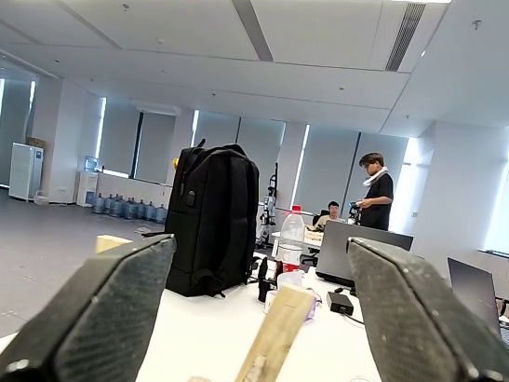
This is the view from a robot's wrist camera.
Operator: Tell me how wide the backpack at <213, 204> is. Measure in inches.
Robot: My estimate is 10.0 inches.
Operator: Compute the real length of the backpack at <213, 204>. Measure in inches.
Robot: Best guess, 16.3 inches.
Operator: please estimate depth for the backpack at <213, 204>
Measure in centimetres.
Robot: Looks like 75.1 centimetres.
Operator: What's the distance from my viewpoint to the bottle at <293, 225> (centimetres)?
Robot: Close to 93.0 centimetres.
